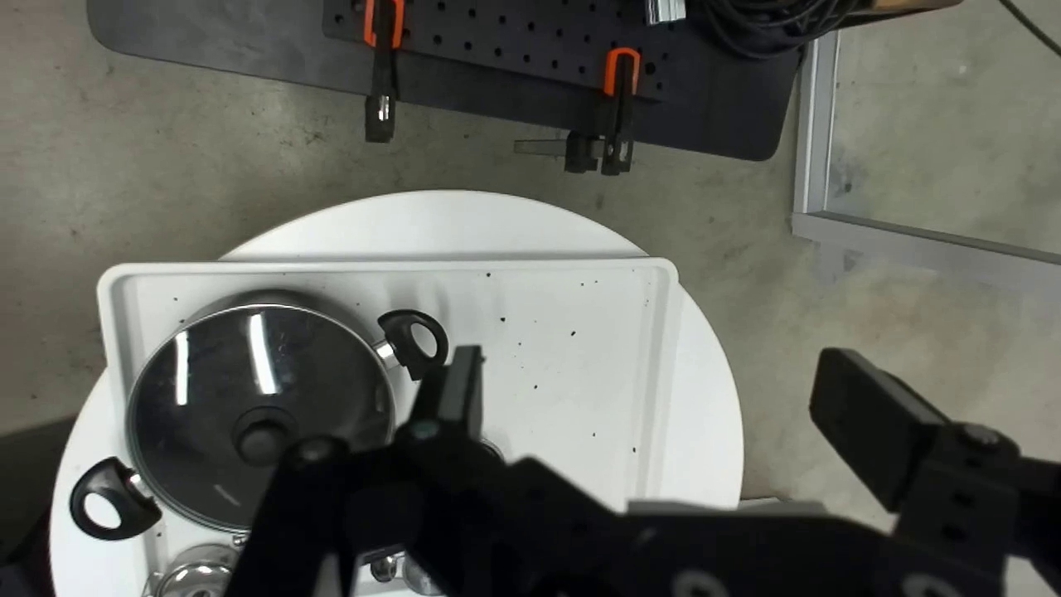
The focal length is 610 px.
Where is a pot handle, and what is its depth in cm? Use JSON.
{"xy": [104, 482], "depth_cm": 64.0}
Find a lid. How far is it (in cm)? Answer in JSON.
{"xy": [267, 378], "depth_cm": 62.4}
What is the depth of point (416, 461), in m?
0.107
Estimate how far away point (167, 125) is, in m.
1.328
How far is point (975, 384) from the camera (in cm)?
215.7
